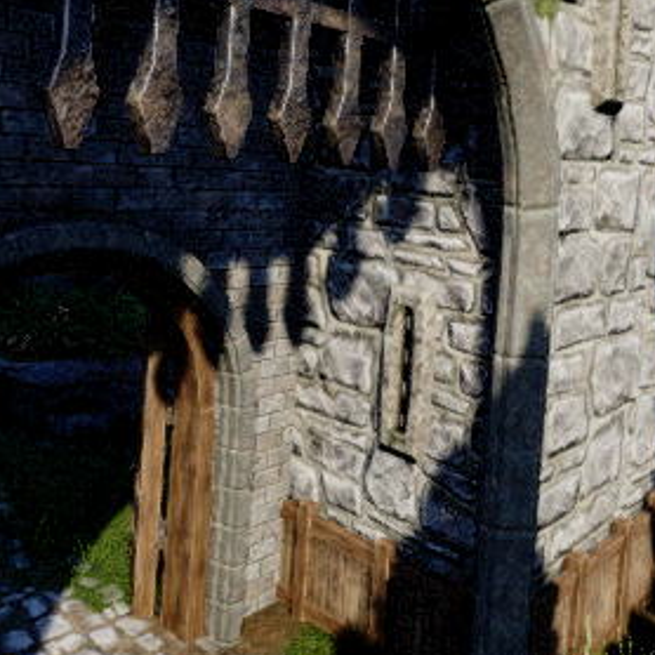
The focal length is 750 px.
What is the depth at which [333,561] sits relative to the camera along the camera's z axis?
25.7 feet

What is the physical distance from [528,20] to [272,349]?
13.4 feet

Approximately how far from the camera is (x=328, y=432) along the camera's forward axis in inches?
306

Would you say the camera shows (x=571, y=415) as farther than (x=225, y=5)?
Yes

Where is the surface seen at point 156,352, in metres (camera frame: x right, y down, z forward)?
(-1.62, 0.17, 7.54)

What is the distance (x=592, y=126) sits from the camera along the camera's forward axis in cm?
638

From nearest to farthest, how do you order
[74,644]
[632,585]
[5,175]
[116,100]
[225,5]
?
[225,5]
[5,175]
[116,100]
[74,644]
[632,585]

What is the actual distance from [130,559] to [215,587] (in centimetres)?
185

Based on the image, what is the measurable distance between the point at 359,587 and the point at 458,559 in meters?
1.23

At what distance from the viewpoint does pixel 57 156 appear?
18.7 ft

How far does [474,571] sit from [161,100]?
4.54m

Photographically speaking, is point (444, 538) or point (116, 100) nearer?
point (116, 100)

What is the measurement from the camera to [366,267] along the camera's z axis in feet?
23.5

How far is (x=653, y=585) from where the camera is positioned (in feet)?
28.5

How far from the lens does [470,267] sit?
6.33 m

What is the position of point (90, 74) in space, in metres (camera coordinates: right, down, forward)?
(-1.20, -1.29, 3.73)

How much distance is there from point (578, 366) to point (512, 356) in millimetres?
1353

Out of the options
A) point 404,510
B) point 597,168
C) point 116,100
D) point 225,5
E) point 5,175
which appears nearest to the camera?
point 225,5

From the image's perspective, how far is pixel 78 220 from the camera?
19.1 ft

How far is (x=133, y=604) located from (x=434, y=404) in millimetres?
3583

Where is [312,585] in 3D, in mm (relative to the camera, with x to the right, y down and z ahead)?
(-121, 2443, 8090)

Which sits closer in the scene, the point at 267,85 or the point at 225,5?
the point at 225,5

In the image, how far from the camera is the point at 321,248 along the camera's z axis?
7.55 m
